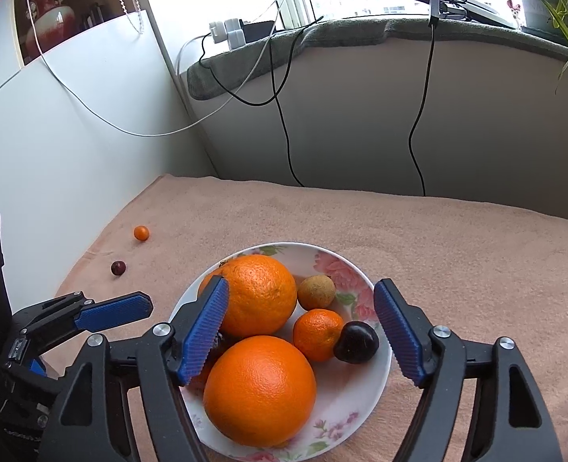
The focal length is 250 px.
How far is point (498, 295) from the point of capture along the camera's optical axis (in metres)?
0.144

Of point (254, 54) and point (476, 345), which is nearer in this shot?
point (476, 345)

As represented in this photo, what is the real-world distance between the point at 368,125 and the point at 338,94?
0.218 feet

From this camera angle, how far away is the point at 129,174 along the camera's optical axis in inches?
17.31

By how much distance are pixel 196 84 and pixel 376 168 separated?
408 millimetres

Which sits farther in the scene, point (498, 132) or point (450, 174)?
point (450, 174)

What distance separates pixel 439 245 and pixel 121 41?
0.646 meters

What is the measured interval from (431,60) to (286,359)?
1.190ft

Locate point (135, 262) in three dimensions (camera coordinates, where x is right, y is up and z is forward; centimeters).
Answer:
(-22.1, -5.0, 32.0)

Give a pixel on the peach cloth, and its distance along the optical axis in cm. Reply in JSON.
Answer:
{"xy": [459, 252], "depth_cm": 18.6}

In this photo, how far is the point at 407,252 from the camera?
0.209 m

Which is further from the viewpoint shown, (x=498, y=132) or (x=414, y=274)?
(x=498, y=132)

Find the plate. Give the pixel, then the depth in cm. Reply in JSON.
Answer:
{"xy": [384, 369], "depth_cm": 12.2}

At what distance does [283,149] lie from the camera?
46.1 cm

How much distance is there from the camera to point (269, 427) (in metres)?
0.095

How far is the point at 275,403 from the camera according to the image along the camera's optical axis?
0.334ft

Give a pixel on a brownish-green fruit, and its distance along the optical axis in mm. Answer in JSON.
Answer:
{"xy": [316, 293], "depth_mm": 169}

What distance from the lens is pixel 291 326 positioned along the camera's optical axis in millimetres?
182

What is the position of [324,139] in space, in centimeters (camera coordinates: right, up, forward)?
(6.9, 15.5, 39.6)

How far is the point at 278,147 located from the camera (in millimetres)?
464

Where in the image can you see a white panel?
[57,144]
